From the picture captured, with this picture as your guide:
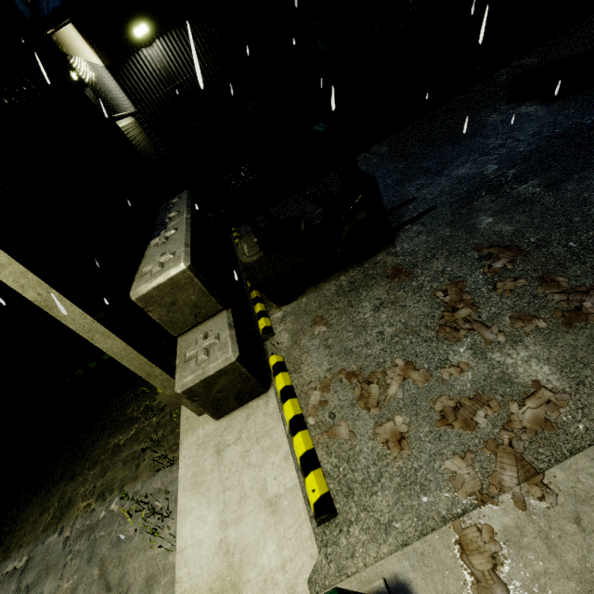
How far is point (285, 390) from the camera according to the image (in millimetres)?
3992

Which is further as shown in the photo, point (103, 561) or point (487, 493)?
point (103, 561)

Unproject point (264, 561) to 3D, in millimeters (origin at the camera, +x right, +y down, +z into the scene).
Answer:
(-320, 2647, 2967)

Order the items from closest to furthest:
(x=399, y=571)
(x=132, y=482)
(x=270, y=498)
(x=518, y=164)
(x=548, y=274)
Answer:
1. (x=399, y=571)
2. (x=270, y=498)
3. (x=548, y=274)
4. (x=132, y=482)
5. (x=518, y=164)

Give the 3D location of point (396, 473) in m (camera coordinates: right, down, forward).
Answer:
(0.98, 1.74, 2.92)

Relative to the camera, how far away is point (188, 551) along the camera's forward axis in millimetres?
3346

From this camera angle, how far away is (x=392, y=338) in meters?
4.01

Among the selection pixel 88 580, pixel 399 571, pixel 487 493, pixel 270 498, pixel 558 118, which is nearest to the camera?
pixel 399 571

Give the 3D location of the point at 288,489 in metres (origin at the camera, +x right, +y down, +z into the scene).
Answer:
(-0.10, 2.17, 3.34)

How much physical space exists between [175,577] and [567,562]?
141 inches

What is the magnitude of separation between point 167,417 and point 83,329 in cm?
304

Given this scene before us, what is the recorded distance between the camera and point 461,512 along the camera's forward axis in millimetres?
2521

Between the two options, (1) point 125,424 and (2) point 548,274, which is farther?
(1) point 125,424

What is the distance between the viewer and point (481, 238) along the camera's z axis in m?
4.56

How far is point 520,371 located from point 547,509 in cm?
125

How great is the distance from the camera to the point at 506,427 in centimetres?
279

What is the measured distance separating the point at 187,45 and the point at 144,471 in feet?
45.6

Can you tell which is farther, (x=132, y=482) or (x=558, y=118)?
(x=558, y=118)

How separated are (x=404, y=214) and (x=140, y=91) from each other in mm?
11765

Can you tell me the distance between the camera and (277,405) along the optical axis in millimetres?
4168

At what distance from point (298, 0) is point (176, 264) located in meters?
13.2

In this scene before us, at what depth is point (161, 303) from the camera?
4223mm

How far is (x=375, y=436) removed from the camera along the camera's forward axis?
324cm
